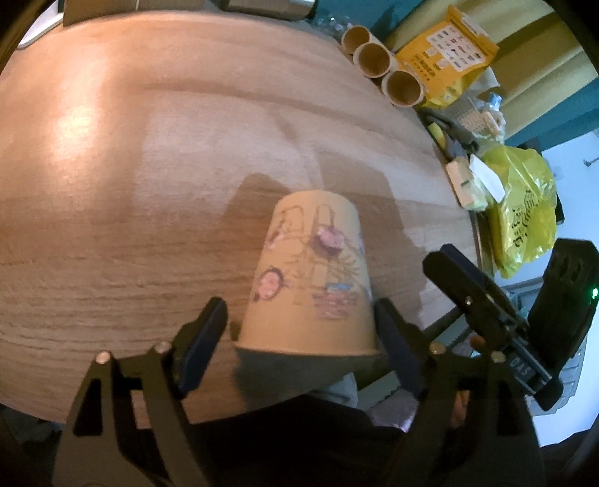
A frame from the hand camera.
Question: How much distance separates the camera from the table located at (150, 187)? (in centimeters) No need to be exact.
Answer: 12

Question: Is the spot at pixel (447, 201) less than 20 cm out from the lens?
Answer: No

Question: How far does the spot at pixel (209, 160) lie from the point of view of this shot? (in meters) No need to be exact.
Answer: 0.14

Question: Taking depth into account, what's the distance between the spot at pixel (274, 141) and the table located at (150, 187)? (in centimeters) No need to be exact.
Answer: 11

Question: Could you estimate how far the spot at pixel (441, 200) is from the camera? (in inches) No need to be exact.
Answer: 12

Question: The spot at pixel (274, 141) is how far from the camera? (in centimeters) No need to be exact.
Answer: 18

